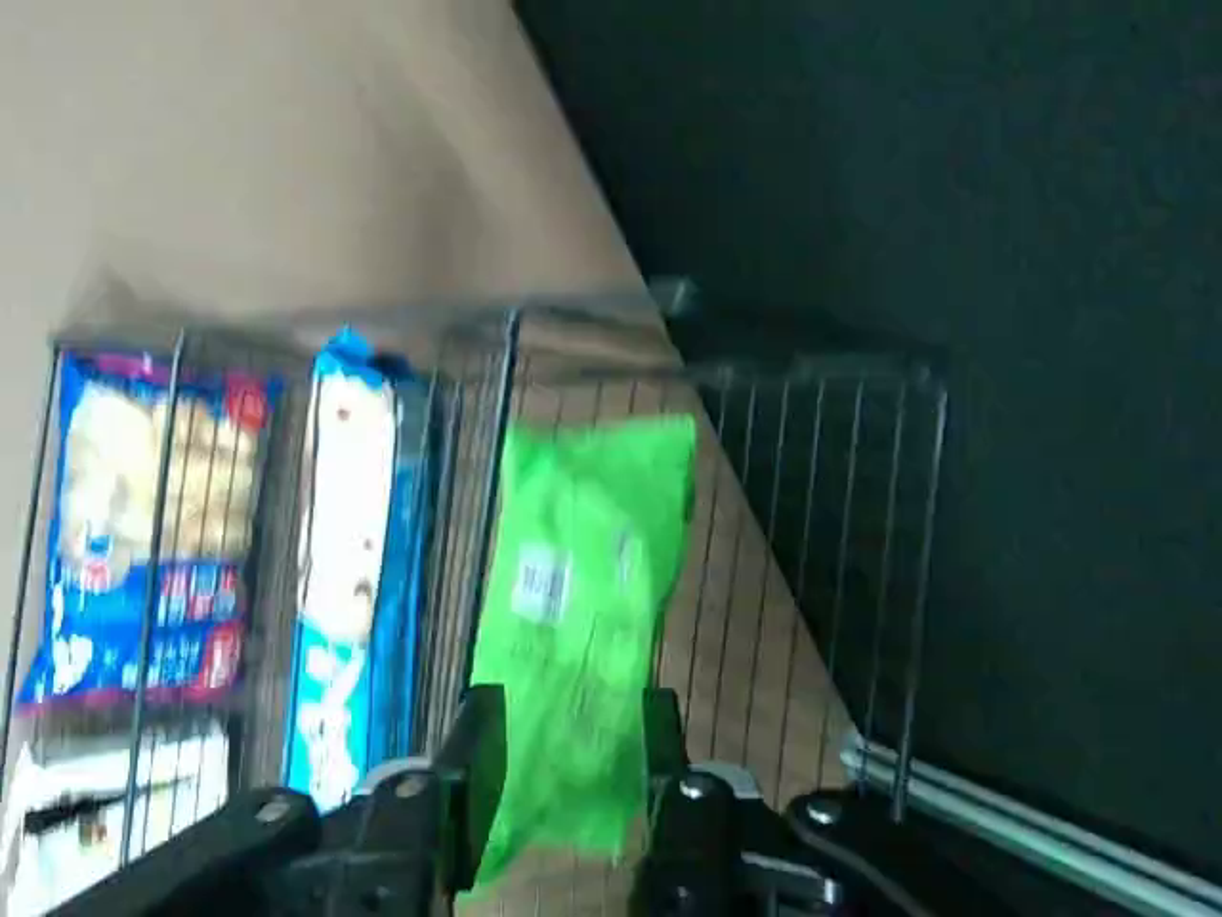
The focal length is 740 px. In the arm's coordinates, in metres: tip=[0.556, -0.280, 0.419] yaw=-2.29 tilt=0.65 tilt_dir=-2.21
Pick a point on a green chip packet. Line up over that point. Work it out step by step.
Green chip packet: pixel (583, 671)
Where the gripper would land: (481, 667)
Offset right in the picture ≈ 0.015 m
Offset up in the picture ≈ 0.003 m
Picture right, in the arm's axes = (cos(yaw), sin(yaw)) = (cos(-2.29), sin(-2.29)) = (-0.659, -0.752)
Picture up, in the arm's axes = (-sin(yaw), cos(yaw)) = (0.752, -0.659)
Move = offset right × picture right + offset up × picture up = 0.015 × (-0.659, -0.752) + 0.003 × (0.752, -0.659) = (-0.008, -0.013) m
Target = tip + move = (0.556, -0.280) + (-0.008, -0.013) = (0.548, -0.293) m
Length of the move = √((-0.008)² + (-0.013)²) = 0.015 m
Lined up already (within 0.02 m)? 0.015 < 0.02, so yes
